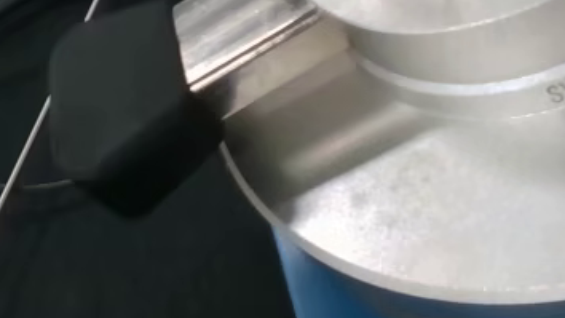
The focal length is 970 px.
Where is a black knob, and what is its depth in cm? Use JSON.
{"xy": [128, 119], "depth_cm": 18.8}
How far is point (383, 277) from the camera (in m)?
0.173
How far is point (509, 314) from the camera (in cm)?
16.3
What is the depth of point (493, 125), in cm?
17.5
